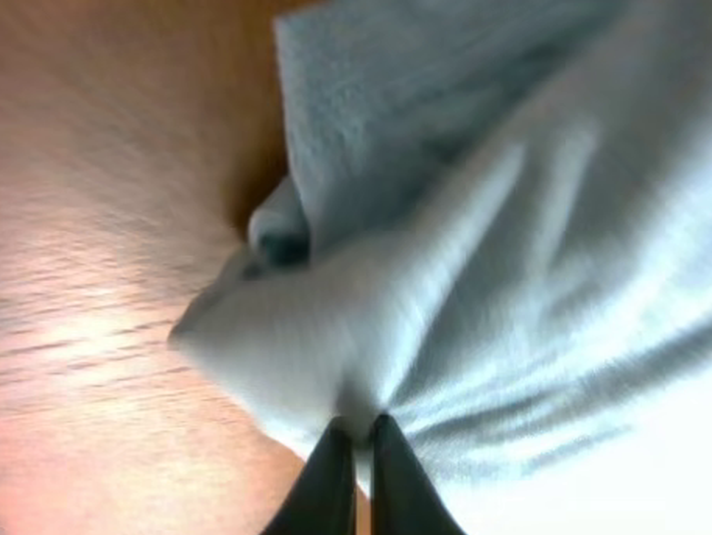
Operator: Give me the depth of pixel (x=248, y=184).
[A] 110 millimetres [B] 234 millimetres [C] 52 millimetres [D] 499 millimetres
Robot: A
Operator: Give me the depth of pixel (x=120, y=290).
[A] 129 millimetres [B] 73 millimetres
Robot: A
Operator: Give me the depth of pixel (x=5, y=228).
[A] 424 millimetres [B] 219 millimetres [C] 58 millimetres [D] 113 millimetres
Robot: D
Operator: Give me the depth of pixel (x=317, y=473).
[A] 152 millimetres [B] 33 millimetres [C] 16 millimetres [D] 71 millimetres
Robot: D
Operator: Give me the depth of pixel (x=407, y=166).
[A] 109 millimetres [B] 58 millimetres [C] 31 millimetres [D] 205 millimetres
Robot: A
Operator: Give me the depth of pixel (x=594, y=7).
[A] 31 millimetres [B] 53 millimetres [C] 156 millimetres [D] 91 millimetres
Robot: D
